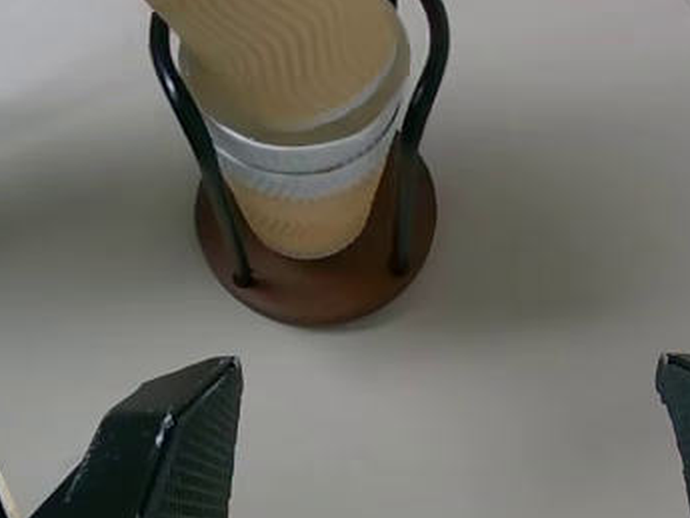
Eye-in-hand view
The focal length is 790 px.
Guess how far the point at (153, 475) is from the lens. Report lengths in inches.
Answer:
2.7 in.
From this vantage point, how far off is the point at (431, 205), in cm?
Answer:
34.5 cm.
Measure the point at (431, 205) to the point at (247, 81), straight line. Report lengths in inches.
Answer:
5.7 in.
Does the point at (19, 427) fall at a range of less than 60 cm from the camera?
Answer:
Yes.
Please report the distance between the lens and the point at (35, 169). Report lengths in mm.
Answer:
363 mm.
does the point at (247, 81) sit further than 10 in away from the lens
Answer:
No.
